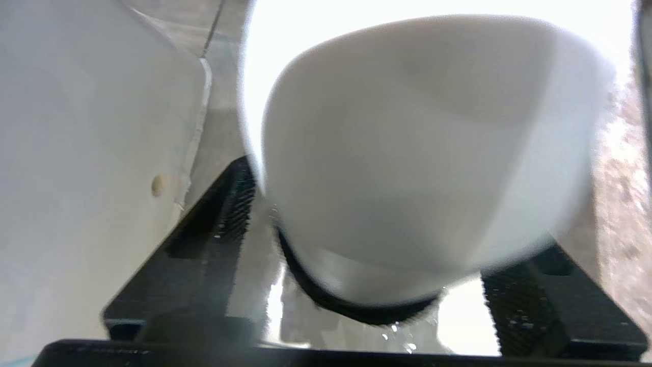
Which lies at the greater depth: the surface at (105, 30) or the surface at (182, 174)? The surface at (182, 174).
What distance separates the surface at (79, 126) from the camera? Approximately 17.1 cm.
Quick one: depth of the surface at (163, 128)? Approximately 24.6 cm.
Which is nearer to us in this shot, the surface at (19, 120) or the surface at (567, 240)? The surface at (19, 120).
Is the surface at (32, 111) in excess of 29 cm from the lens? No.
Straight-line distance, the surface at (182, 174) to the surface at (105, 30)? Approximately 12.6 cm.
